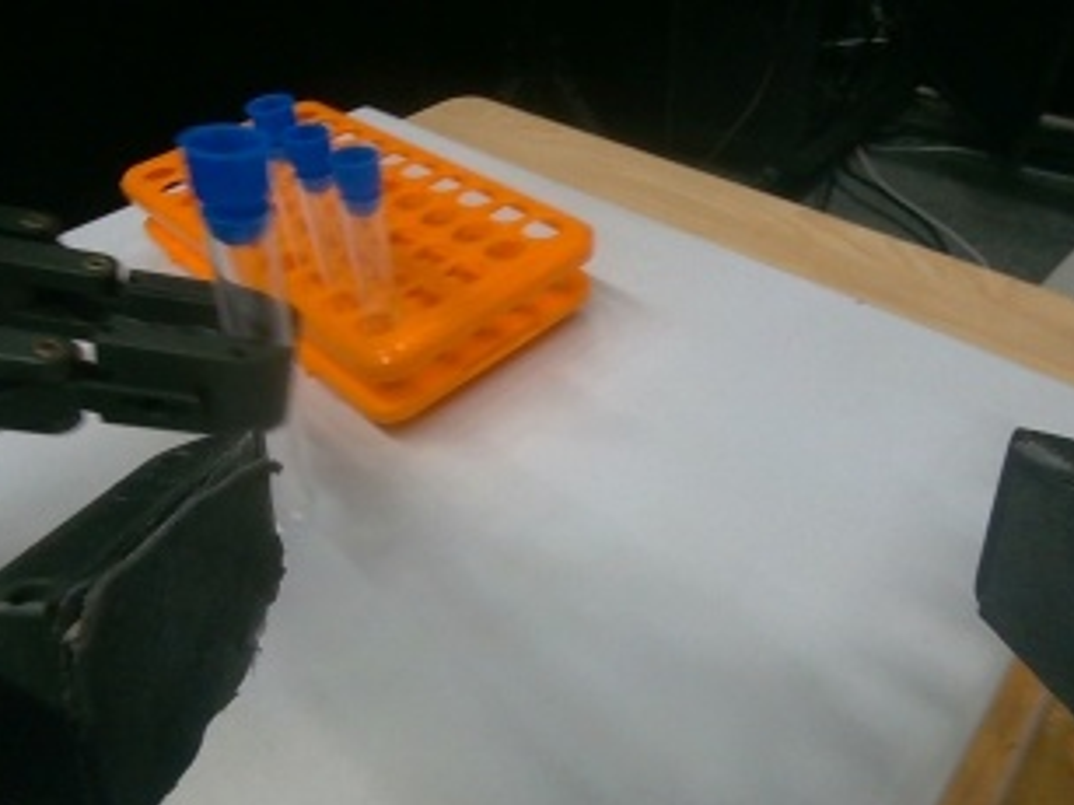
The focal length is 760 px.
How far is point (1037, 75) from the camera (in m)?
1.32
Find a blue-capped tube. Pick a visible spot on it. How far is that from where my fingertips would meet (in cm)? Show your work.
Where the fingertips would meet: at (608, 463), depth: about 11.2 cm
Blue-capped tube: at (355, 159), depth: about 25.2 cm
Ahead = object depth - fingertip depth = 25.2 - 11.2 = 14.0 cm
Right of the fingertips: about -7.3 cm
Down from the fingertips: about -9.3 cm
Straight-line distance = sqrt(ahead^2 + right^2 + down^2) = sqrt(14.0^2 + (-7.3)^2 + (-9.3)^2) = 18.3 cm
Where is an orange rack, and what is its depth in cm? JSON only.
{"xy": [491, 253], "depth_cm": 33.1}
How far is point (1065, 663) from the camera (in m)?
0.08
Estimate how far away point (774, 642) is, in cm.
23.9
